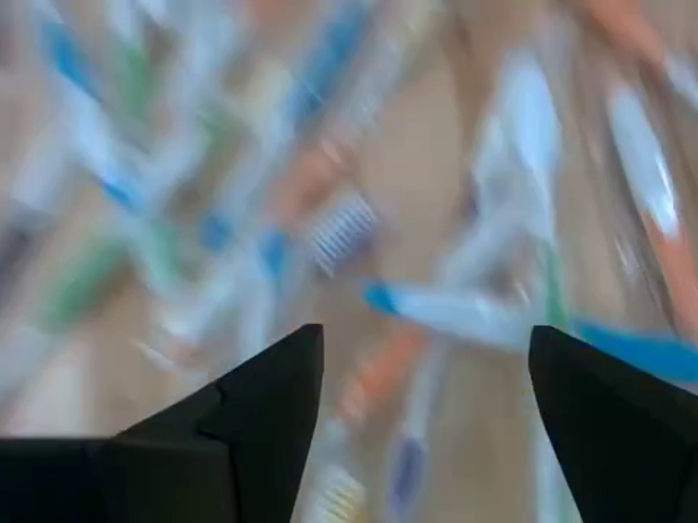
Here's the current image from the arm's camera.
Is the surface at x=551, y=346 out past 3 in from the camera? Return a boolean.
true
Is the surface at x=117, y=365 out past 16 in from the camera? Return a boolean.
false
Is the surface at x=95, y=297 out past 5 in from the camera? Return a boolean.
true
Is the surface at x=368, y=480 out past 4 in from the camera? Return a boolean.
true
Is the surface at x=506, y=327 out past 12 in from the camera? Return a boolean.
false
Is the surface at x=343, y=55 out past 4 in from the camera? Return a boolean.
true
